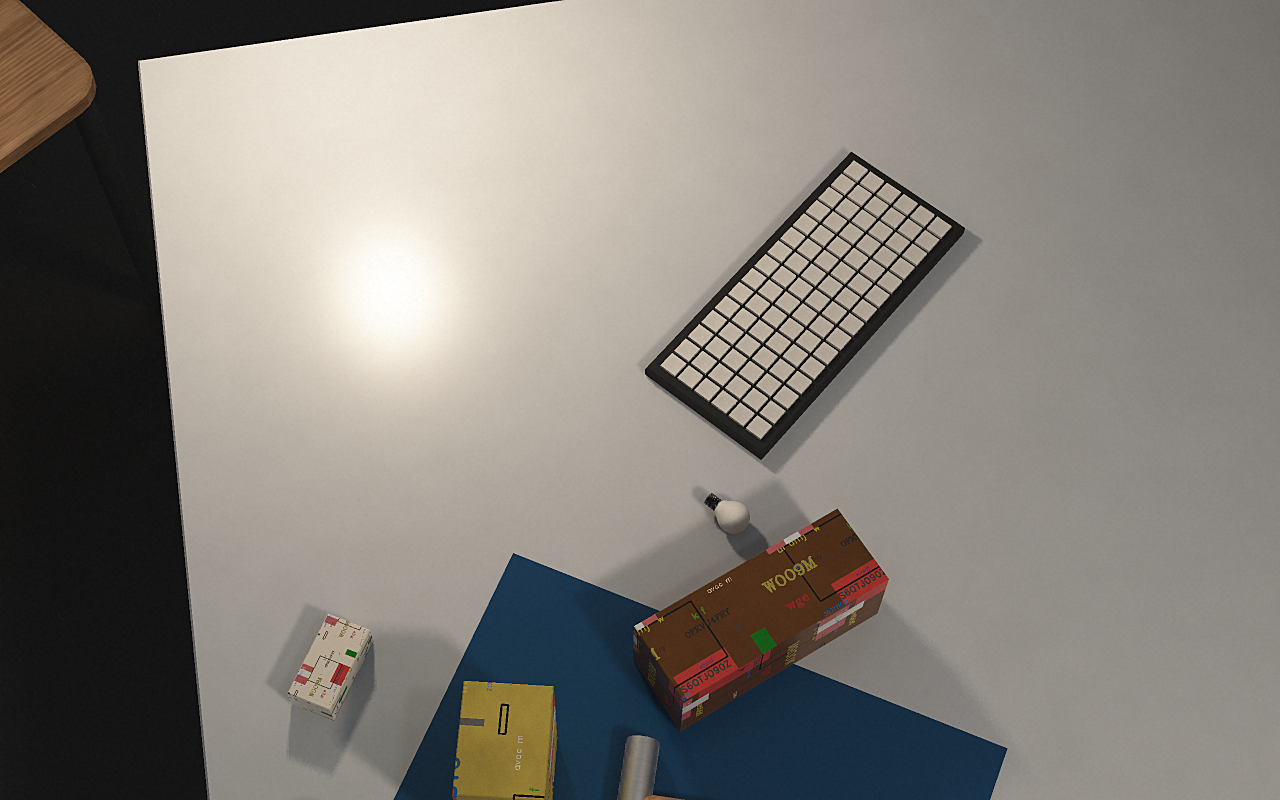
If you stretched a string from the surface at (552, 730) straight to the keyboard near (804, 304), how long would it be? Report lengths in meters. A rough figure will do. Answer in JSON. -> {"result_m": 0.5}
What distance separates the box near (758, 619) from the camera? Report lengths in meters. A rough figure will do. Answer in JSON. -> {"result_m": 1.6}
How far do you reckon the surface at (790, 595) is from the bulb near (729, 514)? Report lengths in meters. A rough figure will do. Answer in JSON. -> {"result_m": 0.1}
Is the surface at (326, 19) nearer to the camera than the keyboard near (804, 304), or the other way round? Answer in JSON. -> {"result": "keyboard near (804, 304)"}
